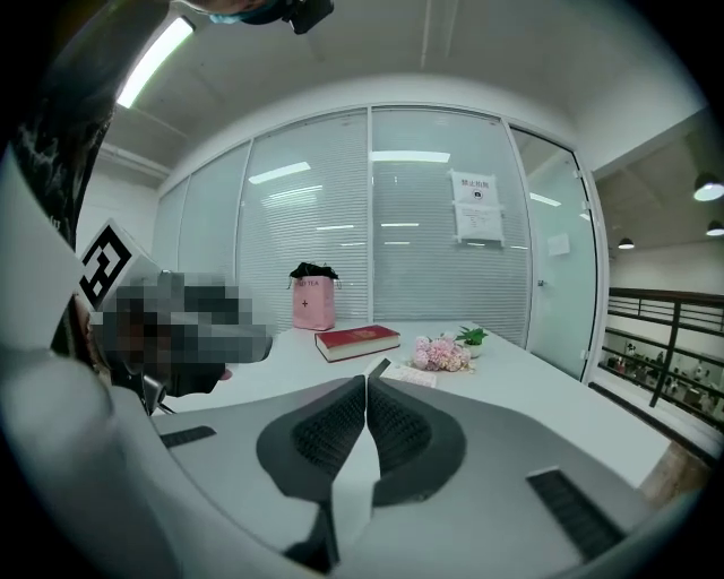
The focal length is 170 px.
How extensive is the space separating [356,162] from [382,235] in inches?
22.89

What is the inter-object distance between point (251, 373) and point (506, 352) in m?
0.805

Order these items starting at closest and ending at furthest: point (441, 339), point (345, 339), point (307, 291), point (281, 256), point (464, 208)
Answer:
point (441, 339), point (345, 339), point (307, 291), point (464, 208), point (281, 256)

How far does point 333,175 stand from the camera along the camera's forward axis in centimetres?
105.6

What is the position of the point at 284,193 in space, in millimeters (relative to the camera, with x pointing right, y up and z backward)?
(-607, 738, -1112)

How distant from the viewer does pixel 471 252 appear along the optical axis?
3.198 ft

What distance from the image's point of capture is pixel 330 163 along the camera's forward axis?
105.4cm

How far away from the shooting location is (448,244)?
0.994m

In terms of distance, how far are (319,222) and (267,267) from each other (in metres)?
0.510

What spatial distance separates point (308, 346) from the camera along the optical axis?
624 mm

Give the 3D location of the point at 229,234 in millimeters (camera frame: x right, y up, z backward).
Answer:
(-1173, 495, -1204)

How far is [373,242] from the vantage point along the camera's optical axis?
3.473 feet

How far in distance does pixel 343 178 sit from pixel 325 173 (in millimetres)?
148

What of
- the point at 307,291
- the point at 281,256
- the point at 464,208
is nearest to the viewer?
the point at 307,291

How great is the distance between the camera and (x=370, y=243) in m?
1.032

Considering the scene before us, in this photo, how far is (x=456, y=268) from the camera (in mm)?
994

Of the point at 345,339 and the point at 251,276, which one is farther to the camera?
the point at 251,276

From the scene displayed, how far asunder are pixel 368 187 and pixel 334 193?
0.769ft

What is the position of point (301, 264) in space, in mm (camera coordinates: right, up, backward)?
(-335, 147, -859)

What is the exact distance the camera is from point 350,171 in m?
1.040

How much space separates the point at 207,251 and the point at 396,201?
67.71 inches
